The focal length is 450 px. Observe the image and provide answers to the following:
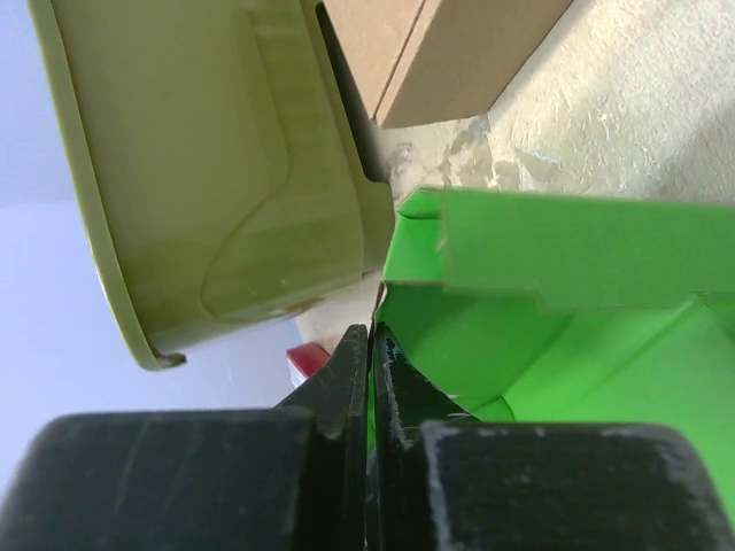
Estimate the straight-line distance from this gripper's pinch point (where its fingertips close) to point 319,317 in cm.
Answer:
41.3

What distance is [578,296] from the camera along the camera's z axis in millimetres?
86

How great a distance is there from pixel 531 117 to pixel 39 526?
178 mm

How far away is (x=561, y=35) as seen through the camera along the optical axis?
0.15 m

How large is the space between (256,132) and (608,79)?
0.591 ft

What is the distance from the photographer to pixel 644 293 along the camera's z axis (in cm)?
8.7

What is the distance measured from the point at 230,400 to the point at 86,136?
0.54 metres

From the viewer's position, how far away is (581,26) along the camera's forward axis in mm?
140

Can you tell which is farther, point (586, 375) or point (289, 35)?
point (289, 35)

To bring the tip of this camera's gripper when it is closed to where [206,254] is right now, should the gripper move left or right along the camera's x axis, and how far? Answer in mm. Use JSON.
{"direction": "left", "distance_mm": 88}

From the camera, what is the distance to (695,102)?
0.12 metres

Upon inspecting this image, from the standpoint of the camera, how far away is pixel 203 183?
234 millimetres

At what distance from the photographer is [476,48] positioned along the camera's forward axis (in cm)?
14.3

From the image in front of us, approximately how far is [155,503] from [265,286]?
0.24 m

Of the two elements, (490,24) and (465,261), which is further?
(490,24)

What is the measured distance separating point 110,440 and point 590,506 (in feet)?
0.11

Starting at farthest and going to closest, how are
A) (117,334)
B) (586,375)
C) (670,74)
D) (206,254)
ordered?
(117,334) → (206,254) → (586,375) → (670,74)

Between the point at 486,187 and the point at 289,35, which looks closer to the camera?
the point at 486,187

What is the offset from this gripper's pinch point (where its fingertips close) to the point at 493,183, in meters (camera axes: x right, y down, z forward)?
(0.053, -0.061, 0.048)

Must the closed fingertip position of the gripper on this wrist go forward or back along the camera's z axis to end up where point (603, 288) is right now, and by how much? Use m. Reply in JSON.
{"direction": "back", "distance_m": 0.063}

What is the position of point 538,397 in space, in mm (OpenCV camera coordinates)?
(72, 51, 201)

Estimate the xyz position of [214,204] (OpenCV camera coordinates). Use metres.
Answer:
(-0.085, -0.041, 0.236)

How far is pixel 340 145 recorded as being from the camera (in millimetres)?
274

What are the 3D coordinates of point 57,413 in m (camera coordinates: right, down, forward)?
(-0.443, 0.183, 0.621)

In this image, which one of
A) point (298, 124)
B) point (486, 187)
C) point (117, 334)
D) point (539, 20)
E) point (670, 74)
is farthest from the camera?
point (117, 334)

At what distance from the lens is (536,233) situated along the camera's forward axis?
0.09 meters

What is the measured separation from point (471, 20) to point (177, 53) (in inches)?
7.13
